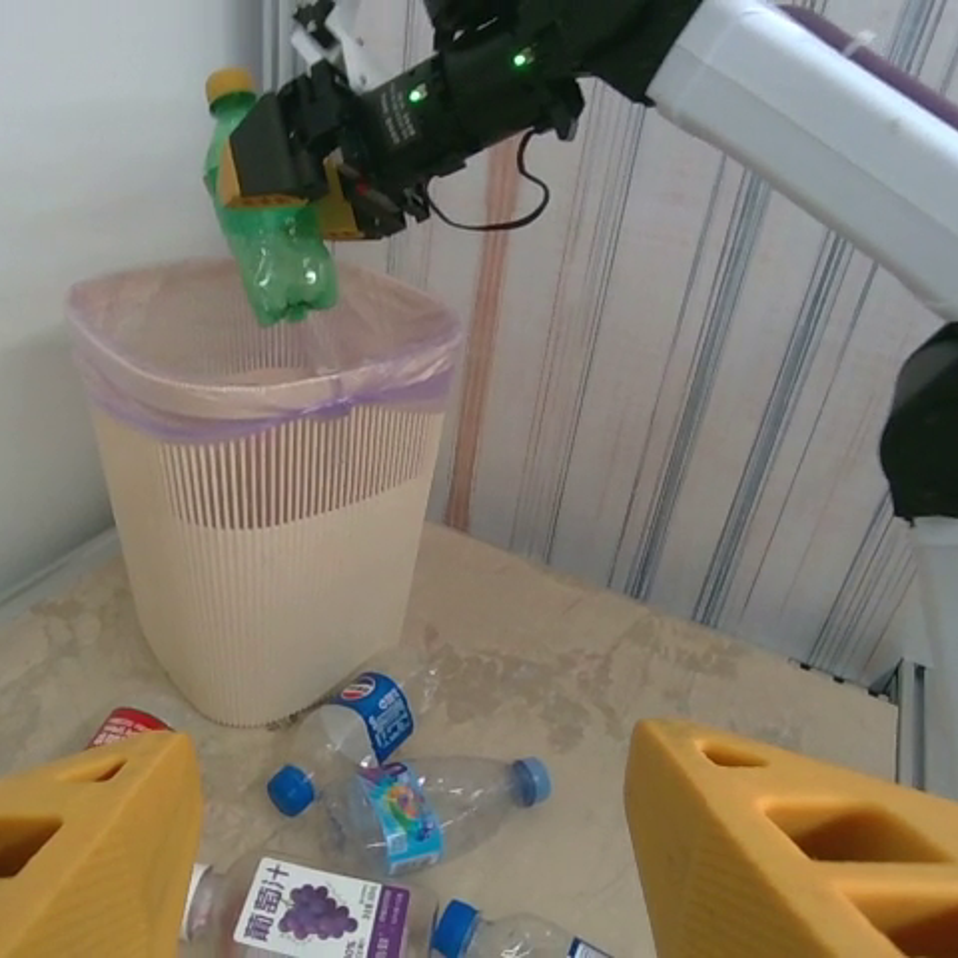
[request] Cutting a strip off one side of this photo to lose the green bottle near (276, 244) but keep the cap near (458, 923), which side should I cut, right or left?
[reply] left
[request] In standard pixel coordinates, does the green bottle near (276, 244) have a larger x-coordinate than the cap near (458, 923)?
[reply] no
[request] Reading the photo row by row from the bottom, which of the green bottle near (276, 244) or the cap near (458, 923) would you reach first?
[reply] the cap
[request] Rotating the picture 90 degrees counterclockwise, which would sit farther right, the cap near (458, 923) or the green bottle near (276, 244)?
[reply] the cap
